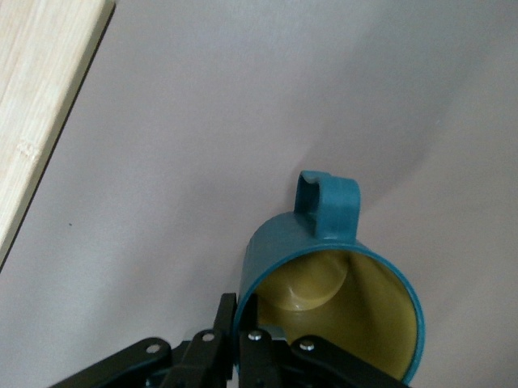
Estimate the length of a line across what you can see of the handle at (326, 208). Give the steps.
Real size: about 2.7 cm
Opposite edges: (323, 238), (331, 176)
Size in the image = sqrt((331 - 323)^2 + (238 - 176)^2) = 63 px
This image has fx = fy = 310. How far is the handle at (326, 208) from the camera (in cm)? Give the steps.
Distance = focal length * real size / size in the image = 310 * 2.7 / 63 = 13.3 cm
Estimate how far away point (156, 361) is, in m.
0.10
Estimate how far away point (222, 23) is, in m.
0.24
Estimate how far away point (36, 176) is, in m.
0.27
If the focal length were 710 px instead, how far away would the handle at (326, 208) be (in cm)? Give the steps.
Distance = focal length * real size / size in the image = 710 * 2.7 / 63 = 30.4 cm
